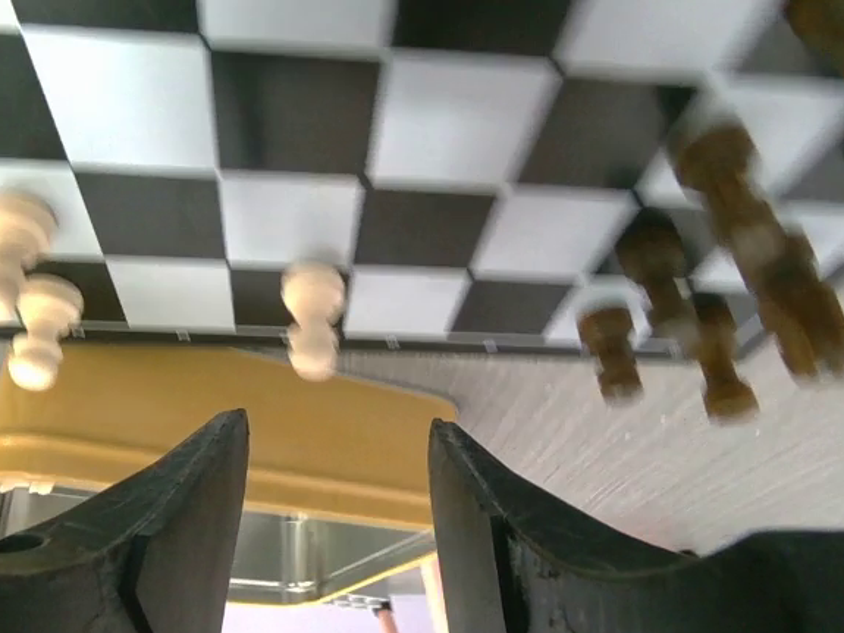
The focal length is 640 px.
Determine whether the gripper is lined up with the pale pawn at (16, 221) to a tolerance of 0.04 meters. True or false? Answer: false
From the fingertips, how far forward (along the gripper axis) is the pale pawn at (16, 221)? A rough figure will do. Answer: approximately 3 centimeters
